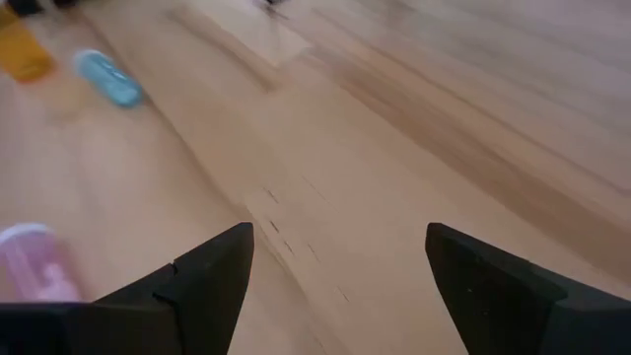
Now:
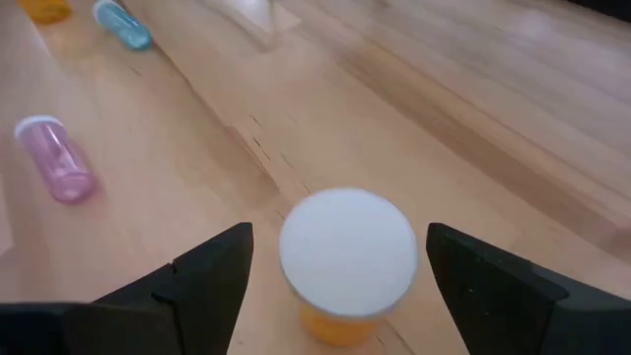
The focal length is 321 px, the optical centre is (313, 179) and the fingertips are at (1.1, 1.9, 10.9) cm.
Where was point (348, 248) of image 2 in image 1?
out of view
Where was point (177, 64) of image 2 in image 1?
[172, 120]
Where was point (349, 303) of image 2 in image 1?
out of view
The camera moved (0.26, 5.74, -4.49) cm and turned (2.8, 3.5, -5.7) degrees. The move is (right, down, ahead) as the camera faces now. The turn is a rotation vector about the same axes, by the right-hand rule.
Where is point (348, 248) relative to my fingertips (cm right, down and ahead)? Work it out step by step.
Same point in image 1: out of view, so can't triangulate
Depth by eye ≈ 10.4 cm
Right of the camera = (x - centre x) × depth / focal length = (348 - 313) × 10.4 / 321 = 1.1 cm
Down from the camera = (y - centre y) × depth / focal length = (248 - 179) × 10.4 / 321 = 2.2 cm
Offset = (right, down, depth) - fingertips = (1.1, 2.2, 10.4) - (1.1, 1.9, 10.9) = (0.0, 0.3, -0.5) cm
Would the fingertips close on that exact spot? yes
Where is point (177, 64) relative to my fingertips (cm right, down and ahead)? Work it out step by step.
Same point in image 1: (172, 120)
Lens distortion: small
With the camera's turn undone = (172, 120) rotated by (-2.8, -3.5, 5.7) degrees = (155, 120)
Disparity in y = 120 - 64 = 56 px
Pixels from centre = 120 - 179 = -59 px
Depth = (focal length × move down - pixels from centre × move ahead) / disparity = (321 × 5.74 - (-59) × (-4.49)) / 56 = (1842.54 - 264.91) / 56 = 1577.63 / 56 = 28.2 cm
Right of the camera = (x - centre x) × depth / focal length = (177 - 313) × 28.2 / 321 = -11.9 cm
Down from the camera = (y - centre y) × depth / focal length = (64 - 179) × 28.2 / 321 = -10.1 cm
Offset = (right, down, depth) - fingertips = (-11.9, -10.1, 28.2) - (1.1, 1.9, 10.9) = (-13.0, -12.0, 17.3) cm
Would the fingertips close on that exact spot? no
